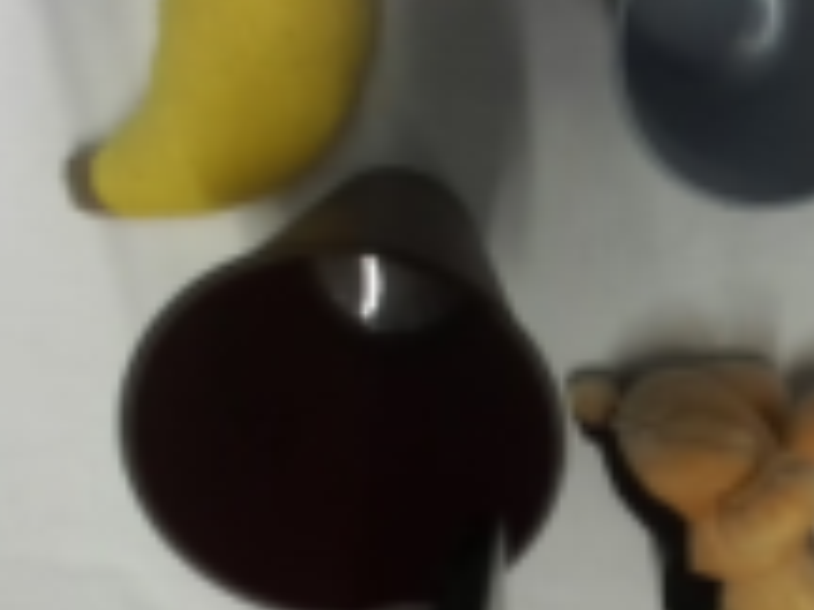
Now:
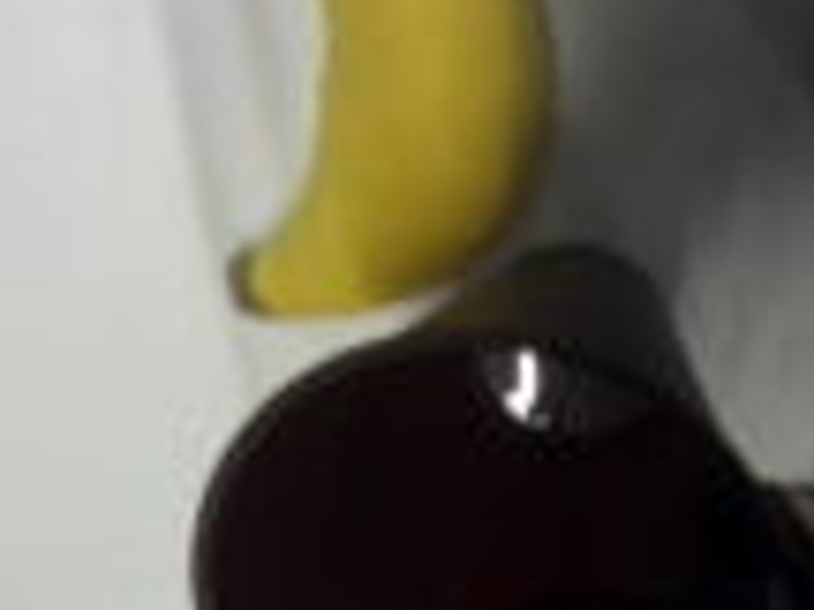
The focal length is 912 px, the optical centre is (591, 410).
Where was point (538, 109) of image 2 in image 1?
[364, 38]
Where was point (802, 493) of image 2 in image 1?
[595, 373]
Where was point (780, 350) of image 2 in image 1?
[579, 254]
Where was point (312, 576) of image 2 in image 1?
[192, 454]
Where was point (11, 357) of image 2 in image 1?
out of view
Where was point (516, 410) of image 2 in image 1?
[351, 306]
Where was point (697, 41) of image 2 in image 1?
out of view
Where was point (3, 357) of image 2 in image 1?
out of view
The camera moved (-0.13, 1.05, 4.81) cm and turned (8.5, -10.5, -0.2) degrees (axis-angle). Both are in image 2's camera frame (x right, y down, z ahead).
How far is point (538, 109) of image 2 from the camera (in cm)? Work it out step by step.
In image 1: (364, 38)
Lens distortion: small
With the camera's turn undone = (364, 38) rotated by (-8.5, 10.5, 0.2) degrees = (543, 195)
Shift in y = 195 - 109 = 86 px
Pixels from centre = 195 - 410 = -215 px
Depth = (focal length · move down - pixels from centre · move ahead) / shift = (912 · 1.05 - (-215) · 4.81) / 86 = (957.6 - (-1034.15)) / 86 = 1991.75 / 86 = 23.2 cm
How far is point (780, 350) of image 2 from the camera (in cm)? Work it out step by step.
In image 1: (579, 254)
Lens distortion: small
With the camera's turn undone = (579, 254) rotated by (-8.5, 10.5, 0.2) degrees = (747, 390)
Shift in y = 390 - 350 = 40 px
Pixels from centre = 390 - 410 = -20 px
Depth = (focal length · move down - pixels from centre · move ahead) / shift = (912 · 1.05 - (-20) · 4.81) / 40 = (957.6 - (-96.2)) / 40 = 1053.8 / 40 = 26.3 cm
